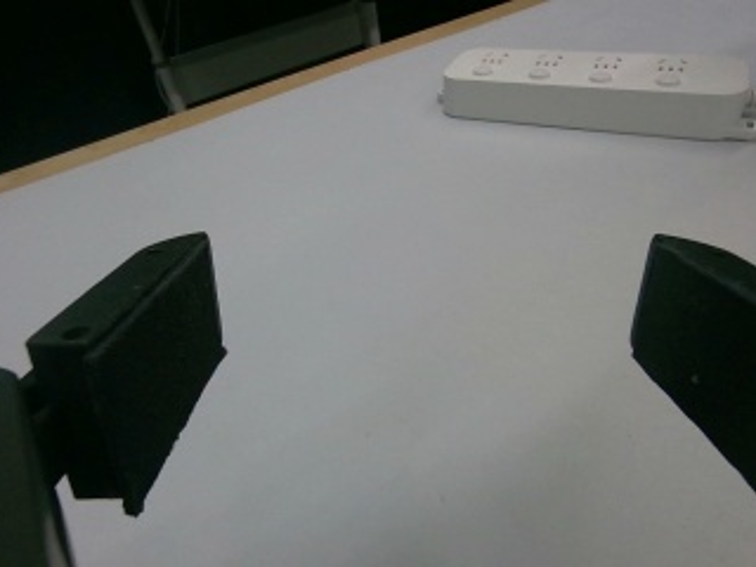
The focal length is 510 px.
The overall length of the power strip @ 631,93 works out to 20.0 cm.
In camera coordinates, the power strip @ 631,93 has a depth of 33.9 cm.
